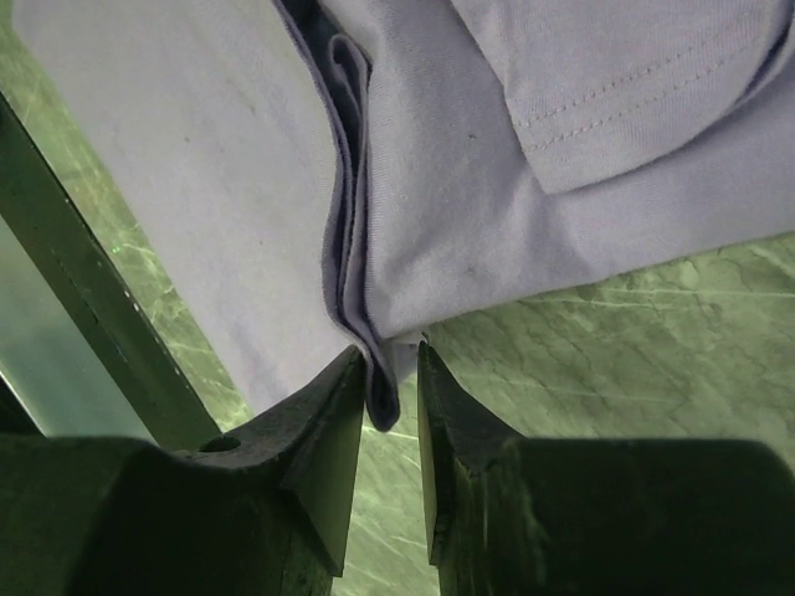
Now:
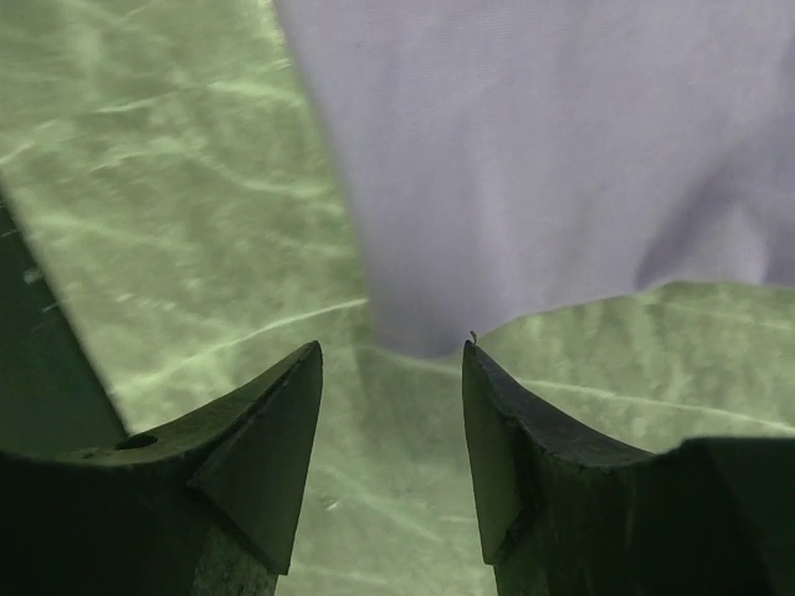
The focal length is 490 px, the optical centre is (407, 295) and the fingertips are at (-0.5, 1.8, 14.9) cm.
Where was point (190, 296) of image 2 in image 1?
[223, 378]
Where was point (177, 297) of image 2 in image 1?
[219, 379]
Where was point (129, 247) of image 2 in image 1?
[196, 354]
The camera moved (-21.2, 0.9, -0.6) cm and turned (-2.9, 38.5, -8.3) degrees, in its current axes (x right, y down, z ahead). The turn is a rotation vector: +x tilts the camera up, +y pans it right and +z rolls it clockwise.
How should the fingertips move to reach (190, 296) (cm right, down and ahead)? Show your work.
Match in image 1: (223, 378)
Lens distortion: small
Without the rotation = (223, 378) rotated by (2.9, -38.5, 8.3) degrees = (-427, 322)
Disparity in x = -427 - 190 = -617 px
Pixels from centre = -427 - 407 = -834 px
Depth = (focal length × move right - pixels from centre × move ahead) / disparity = (490 × (-21.2) - (-834) × (-0.6)) / (-617) = (-10388 - 500.4) / (-617) = -10888.4 / (-617) = 17.6 cm
Right of the camera = (x - centre x) × depth / focal length = (190 - 407) × 17.6 / 490 = -7.8 cm
Down from the camera = (y - centre y) × depth / focal length = (296 - 295) × 17.6 / 490 = 0.0 cm
From the fingertips = (right, down, depth) - fingertips = (-7.8, 0.0, 17.6) - (-0.5, 1.8, 14.9) = (-7.3, -1.8, 2.7) cm
Between the fingers? no
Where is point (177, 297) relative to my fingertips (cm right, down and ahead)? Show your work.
Match in image 1: (219, 379)
Lens distortion: small
Without the rotation = (219, 379) rotated by (2.9, -38.5, 8.3) degrees = (-441, 323)
Disparity in x = -441 - 177 = -618 px
Pixels from centre = -441 - 407 = -848 px
Depth = (focal length × move right - pixels from centre × move ahead) / disparity = (490 × (-21.2) - (-848) × (-0.6)) / (-618) = (-10388 - 508.8) / (-618) = -10896.8 / (-618) = 17.6 cm
Right of the camera = (x - centre x) × depth / focal length = (177 - 407) × 17.6 / 490 = -8.3 cm
Down from the camera = (y - centre y) × depth / focal length = (297 - 295) × 17.6 / 490 = 0.1 cm
From the fingertips = (right, down, depth) - fingertips = (-8.3, 0.1, 17.6) - (-0.5, 1.8, 14.9) = (-7.8, -1.7, 2.7) cm
Between the fingers? no
